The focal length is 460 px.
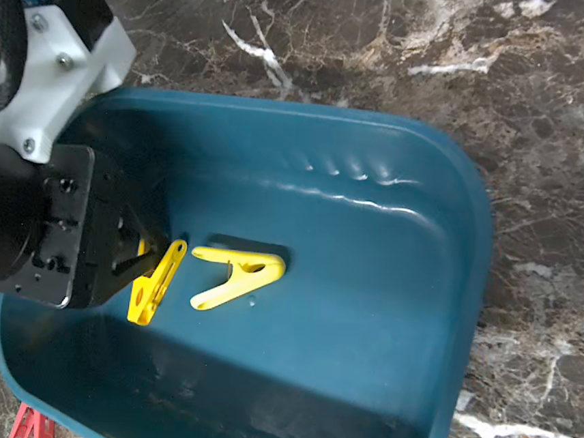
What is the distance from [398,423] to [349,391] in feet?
0.092

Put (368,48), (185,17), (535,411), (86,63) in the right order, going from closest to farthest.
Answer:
(535,411) < (86,63) < (368,48) < (185,17)

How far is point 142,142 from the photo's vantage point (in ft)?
0.945

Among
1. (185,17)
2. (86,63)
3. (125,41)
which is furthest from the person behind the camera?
(185,17)

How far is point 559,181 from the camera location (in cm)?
22.8

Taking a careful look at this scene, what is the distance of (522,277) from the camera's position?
22.0 cm

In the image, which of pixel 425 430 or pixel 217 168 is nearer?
pixel 425 430

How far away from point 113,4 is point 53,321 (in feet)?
0.809

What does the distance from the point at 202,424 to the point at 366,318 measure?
109 mm

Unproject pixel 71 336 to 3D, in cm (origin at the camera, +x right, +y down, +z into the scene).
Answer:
(-13.8, 6.9, 28.0)

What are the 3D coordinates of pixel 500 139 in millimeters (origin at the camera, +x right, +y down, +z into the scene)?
(107, -36, 244)

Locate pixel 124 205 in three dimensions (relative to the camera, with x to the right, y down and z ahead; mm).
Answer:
(-87, -5, 240)

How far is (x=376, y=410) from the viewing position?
0.728 ft

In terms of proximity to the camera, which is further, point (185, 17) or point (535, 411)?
point (185, 17)

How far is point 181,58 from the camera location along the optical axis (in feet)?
1.133

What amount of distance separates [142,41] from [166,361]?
228 millimetres

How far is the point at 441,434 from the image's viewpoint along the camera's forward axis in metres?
0.149

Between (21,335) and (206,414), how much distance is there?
111mm

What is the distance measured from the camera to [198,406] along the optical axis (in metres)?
0.256

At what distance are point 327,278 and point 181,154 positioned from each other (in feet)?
0.391

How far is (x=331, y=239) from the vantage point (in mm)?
258

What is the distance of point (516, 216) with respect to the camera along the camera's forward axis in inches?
9.06
